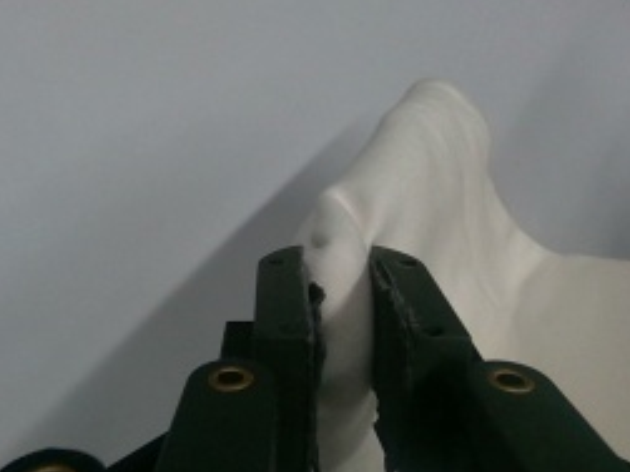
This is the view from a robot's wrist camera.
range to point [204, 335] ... 177 mm
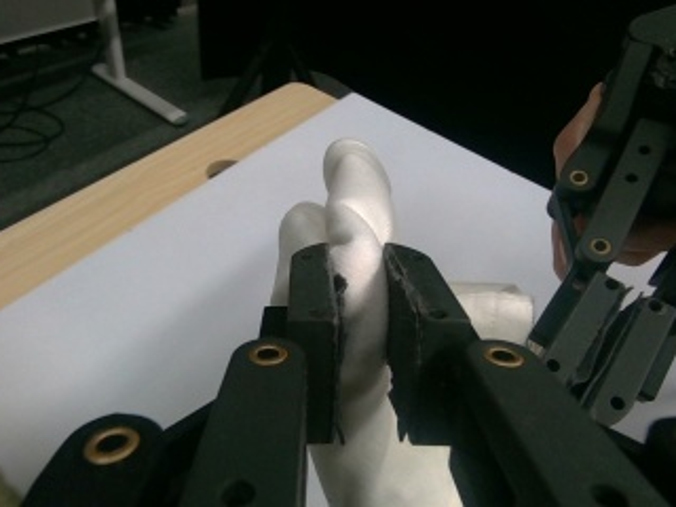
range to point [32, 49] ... 1832 mm
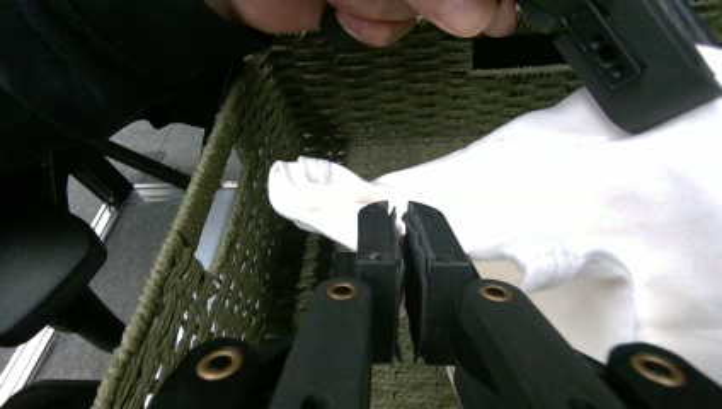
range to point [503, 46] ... 255 mm
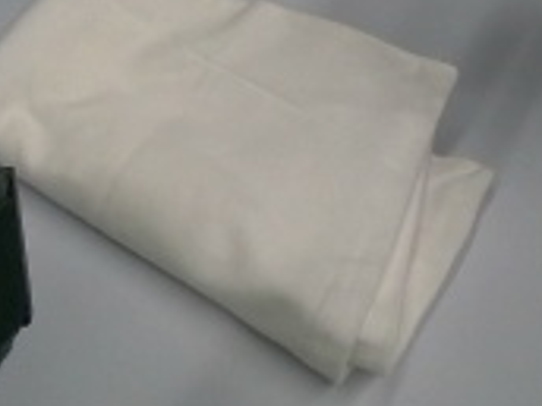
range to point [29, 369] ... 239 mm
